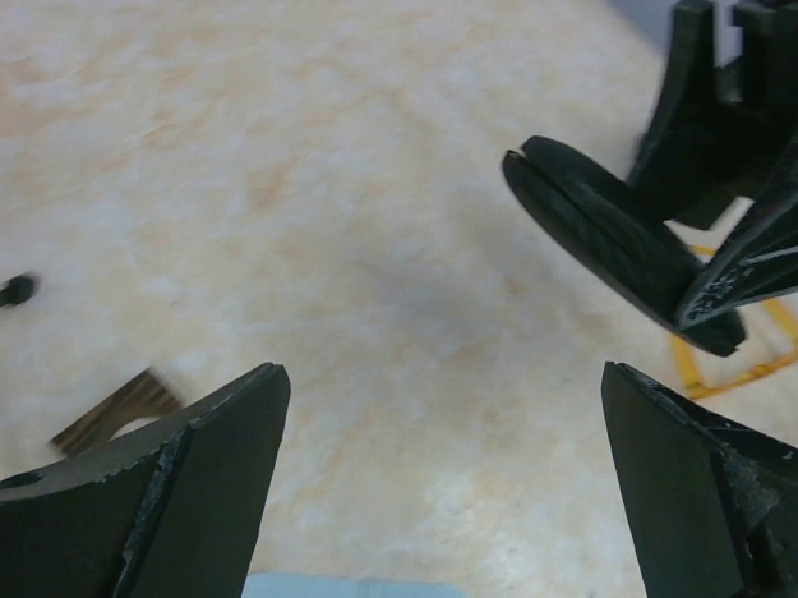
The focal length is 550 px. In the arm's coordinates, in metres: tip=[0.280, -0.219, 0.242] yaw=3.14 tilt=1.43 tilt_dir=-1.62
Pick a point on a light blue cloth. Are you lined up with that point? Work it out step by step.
Light blue cloth: pixel (308, 588)
Spot straight below the gripper: (336, 526)
Gap right in the image ~ -0.013 m
Gap up in the image ~ -0.034 m
Image right, in the arm's axes = (cos(yaw), sin(yaw)) = (cos(3.14), sin(3.14)) = (-1.000, 0.002)
Image up, in the arm's axes = (-sin(yaw), cos(yaw)) = (-0.002, -1.000)
Move = gap right * image right + gap up * image up = -0.013 * (-1.000, 0.002) + (-0.034) * (-0.002, -1.000) = (0.013, 0.034) m
New position = tip + move = (0.280, -0.219) + (0.013, 0.034) = (0.293, -0.185) m
Length of the move = sqrt(0.013**2 + 0.034**2) = 0.036 m
Lined up (within 0.02 m)? 0.036 >= 0.02, so no
